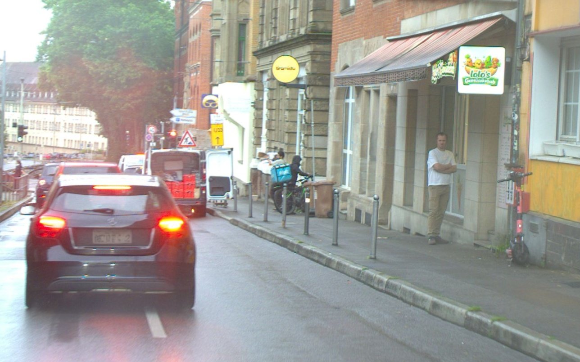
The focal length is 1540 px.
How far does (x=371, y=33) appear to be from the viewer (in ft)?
119

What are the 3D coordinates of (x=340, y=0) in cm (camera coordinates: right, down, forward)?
(141, -504, 4333)

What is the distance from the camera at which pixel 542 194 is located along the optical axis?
21.3 metres

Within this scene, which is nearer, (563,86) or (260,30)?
(563,86)

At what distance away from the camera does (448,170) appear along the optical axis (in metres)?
25.7

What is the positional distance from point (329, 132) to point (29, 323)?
28882mm

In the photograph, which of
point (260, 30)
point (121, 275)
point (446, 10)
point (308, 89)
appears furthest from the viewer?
point (260, 30)

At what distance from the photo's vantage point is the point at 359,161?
38.6 meters

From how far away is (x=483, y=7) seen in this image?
25.4 m

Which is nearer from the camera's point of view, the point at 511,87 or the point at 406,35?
the point at 511,87

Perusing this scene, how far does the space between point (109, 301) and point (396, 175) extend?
17.9 m

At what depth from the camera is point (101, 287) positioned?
1511 centimetres

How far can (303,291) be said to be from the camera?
1955cm

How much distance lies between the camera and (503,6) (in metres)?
24.1

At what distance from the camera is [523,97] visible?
22.7m

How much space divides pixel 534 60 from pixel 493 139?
302 centimetres

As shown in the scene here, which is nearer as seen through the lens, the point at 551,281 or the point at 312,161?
the point at 551,281

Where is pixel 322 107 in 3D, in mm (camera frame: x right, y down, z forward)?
(922, -2061, 43454)

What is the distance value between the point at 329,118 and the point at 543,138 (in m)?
22.4

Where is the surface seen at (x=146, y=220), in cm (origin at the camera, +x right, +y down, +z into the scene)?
(-142, 39, 1519)

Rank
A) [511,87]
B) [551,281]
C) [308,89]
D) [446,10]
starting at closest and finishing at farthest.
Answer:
[551,281], [511,87], [446,10], [308,89]

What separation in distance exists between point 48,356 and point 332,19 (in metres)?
31.7

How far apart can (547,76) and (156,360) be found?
10475 mm
